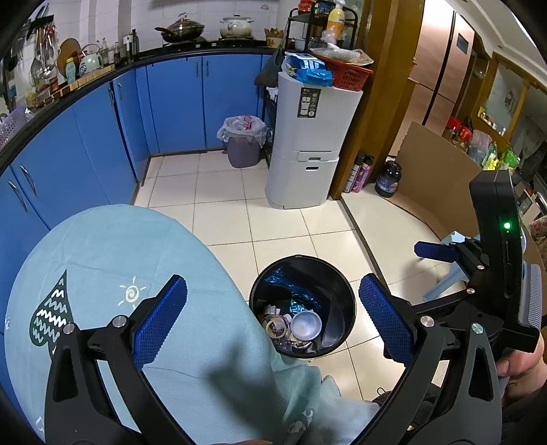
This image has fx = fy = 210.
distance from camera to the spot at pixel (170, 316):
8.7 cm
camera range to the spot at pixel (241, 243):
101.4 cm
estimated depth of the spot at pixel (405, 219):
120.1 cm
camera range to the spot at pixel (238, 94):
120.5 cm
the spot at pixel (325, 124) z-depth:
83.4 cm
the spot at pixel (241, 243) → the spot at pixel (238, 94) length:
96.5 cm
